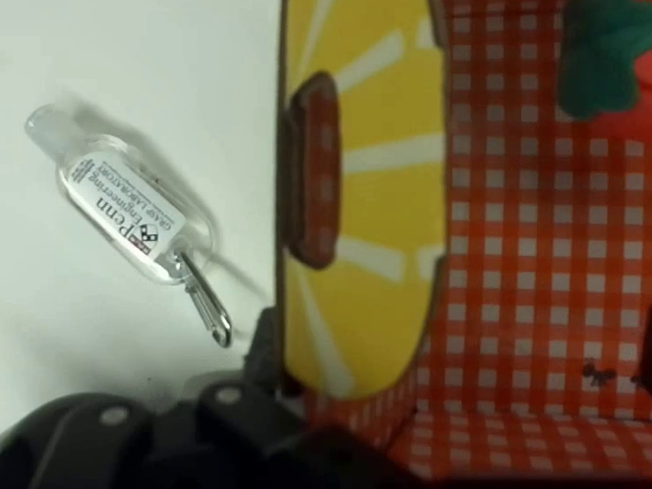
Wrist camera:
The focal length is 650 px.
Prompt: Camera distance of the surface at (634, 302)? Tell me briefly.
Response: The depth of the surface at (634, 302) is 22.8 cm.

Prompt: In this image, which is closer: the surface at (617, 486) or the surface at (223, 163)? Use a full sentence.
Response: In this photo, of the surface at (617, 486) and the surface at (223, 163), the one closer to the camera is the surface at (617, 486).

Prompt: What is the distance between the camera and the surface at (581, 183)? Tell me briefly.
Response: The camera depth at the surface at (581, 183) is 23.2 cm.

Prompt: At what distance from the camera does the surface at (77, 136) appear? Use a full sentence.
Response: The camera is separated from the surface at (77, 136) by 29.2 cm.

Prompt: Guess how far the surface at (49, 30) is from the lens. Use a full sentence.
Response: The surface at (49, 30) has a depth from the camera of 31.5 cm.

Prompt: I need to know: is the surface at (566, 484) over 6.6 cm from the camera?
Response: yes

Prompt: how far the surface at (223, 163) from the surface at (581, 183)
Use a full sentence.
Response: The 3D distance between the surface at (223, 163) and the surface at (581, 183) comes to 14.7 cm.

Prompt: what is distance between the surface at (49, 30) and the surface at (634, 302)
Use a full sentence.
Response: The real-world distance between the surface at (49, 30) and the surface at (634, 302) is approximately 28.6 cm.

